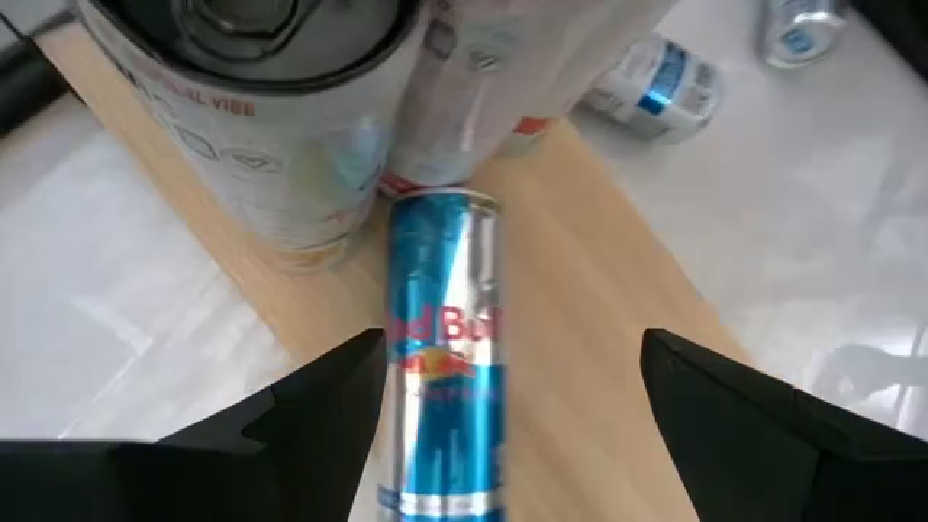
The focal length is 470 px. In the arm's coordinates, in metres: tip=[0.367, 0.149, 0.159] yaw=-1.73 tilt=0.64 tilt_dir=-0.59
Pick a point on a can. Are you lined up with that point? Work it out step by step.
Can: pixel (442, 427)
Going straight down, the gripper lands at: (441, 356)
Error right in the picture ≈ 0.002 m
Error up in the picture ≈ -0.025 m
Picture right, in the arm's axes = (cos(yaw), sin(yaw)) = (cos(-1.73), sin(-1.73)) = (-0.159, -0.987)
Picture up, in the arm's axes = (-sin(yaw), cos(yaw)) = (0.987, -0.159)
Move = error right · picture right + error up · picture up = 0.002 · (-0.159, -0.987) + (-0.025) · (0.987, -0.159) = (-0.025, 0.002) m
New position = tip + move = (0.367, 0.149) + (-0.025, 0.002) = (0.342, 0.151) m
Distance to move = √((-0.025)² + 0.002²) = 0.025 m
Lined up (within 0.02 m)? 0.025 ≥ 0.02, so no
